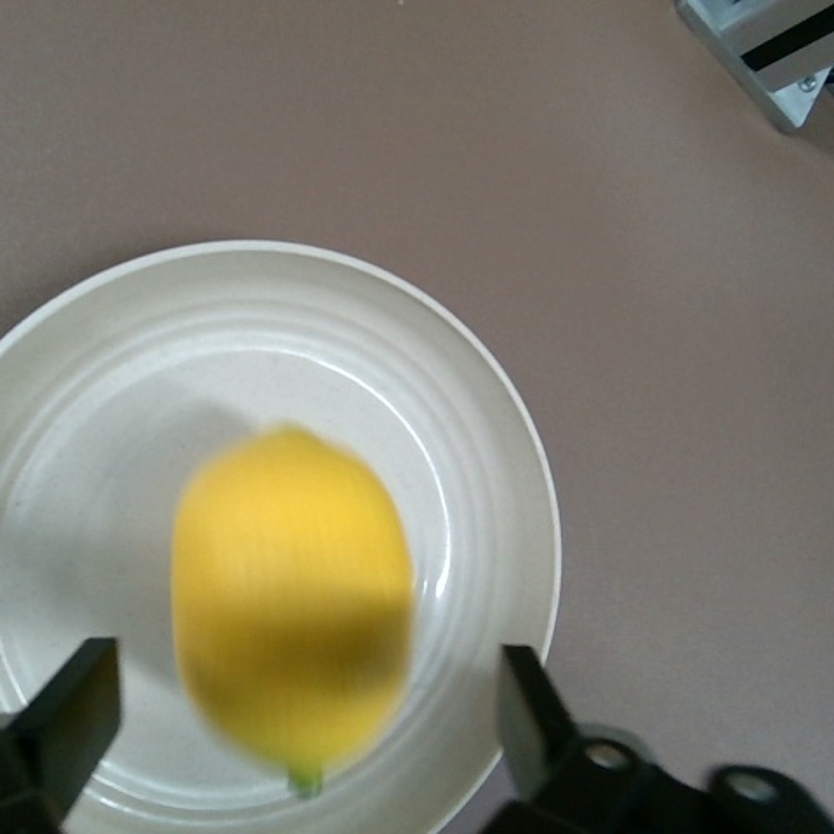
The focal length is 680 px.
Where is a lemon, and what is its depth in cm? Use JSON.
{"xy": [291, 572], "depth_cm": 15.5}
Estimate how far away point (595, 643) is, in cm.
26.7
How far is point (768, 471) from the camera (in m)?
0.301
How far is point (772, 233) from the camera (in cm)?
30.0
